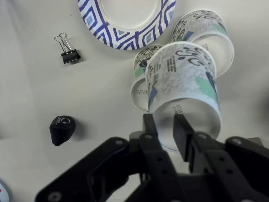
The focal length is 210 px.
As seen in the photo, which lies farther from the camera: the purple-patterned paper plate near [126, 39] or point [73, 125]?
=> point [73, 125]
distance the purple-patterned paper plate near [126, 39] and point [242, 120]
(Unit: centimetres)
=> approximately 29 cm
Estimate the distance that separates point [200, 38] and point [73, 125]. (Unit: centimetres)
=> approximately 35 cm
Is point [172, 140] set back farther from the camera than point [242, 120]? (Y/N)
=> N
